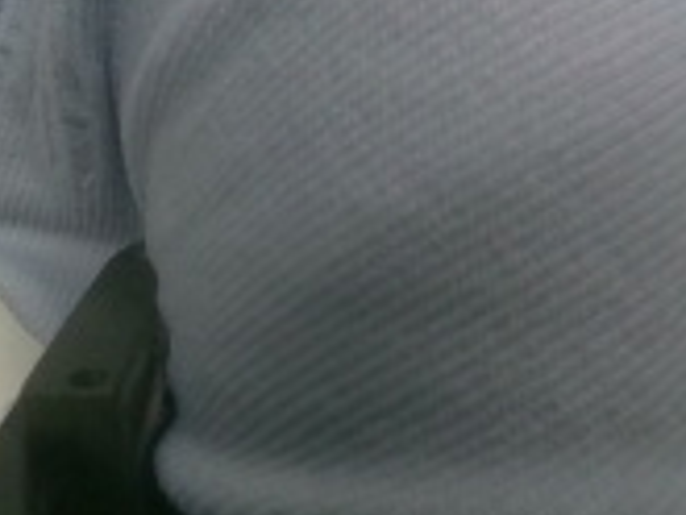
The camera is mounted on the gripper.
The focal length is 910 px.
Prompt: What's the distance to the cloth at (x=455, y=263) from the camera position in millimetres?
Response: 63 millimeters

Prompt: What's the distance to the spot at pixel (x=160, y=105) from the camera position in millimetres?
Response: 74 millimeters

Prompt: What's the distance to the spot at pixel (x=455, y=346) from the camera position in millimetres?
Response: 64 millimeters

